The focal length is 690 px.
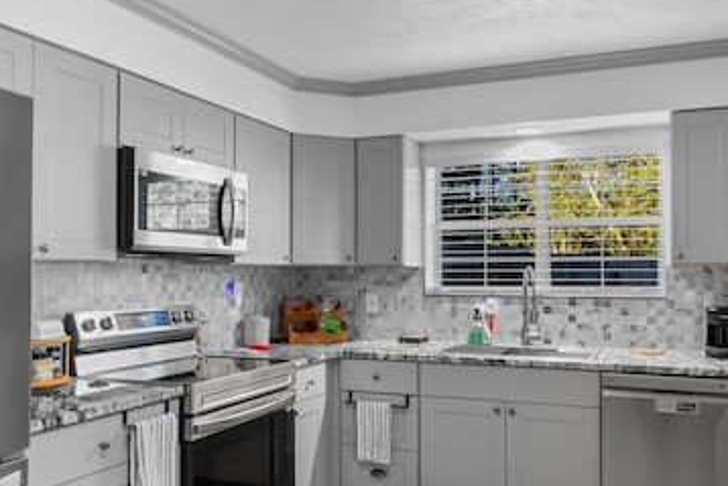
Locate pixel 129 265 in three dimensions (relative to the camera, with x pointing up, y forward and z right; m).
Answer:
(-0.11, 3.36, -1.12)

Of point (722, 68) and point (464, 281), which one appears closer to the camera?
point (722, 68)

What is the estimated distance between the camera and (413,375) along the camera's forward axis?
3670 millimetres

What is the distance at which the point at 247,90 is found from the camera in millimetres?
3806

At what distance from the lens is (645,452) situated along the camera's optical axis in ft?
10.3

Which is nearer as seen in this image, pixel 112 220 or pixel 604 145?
pixel 112 220

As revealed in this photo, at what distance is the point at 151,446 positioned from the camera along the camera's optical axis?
2.42 m

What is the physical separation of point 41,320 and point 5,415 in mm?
1038

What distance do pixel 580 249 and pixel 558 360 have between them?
105 centimetres

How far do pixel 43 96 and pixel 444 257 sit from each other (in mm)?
2670

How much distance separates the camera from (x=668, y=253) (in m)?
3.93

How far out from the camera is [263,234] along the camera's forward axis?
3.91 m

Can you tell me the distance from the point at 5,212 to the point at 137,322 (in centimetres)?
135

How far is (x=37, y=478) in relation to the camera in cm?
204

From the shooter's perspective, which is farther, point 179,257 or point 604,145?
point 604,145

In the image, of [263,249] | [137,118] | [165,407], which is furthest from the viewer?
[263,249]

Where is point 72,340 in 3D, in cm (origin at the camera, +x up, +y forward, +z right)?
(-40, 286, -119)

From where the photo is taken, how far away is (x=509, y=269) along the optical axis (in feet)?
14.3

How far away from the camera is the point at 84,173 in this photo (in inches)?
108

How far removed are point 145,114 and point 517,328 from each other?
246 cm

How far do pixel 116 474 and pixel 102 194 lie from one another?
1115 millimetres

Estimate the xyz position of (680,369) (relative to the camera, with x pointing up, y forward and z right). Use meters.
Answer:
(-0.58, 3.10, 1.45)

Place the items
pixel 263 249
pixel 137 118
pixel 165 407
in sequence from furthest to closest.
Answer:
pixel 263 249, pixel 137 118, pixel 165 407
